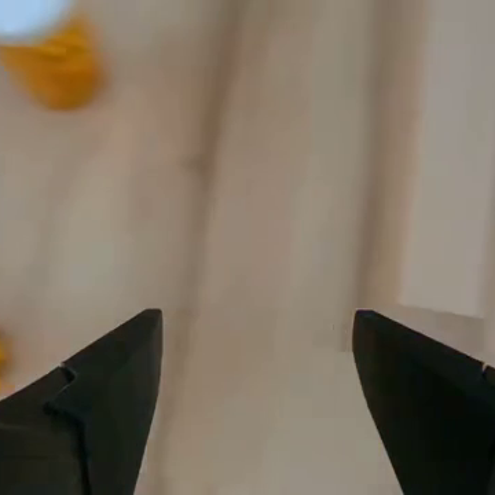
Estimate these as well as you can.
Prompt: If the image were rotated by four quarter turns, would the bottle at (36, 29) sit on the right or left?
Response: left

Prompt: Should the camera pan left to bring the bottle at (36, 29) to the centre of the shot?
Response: yes

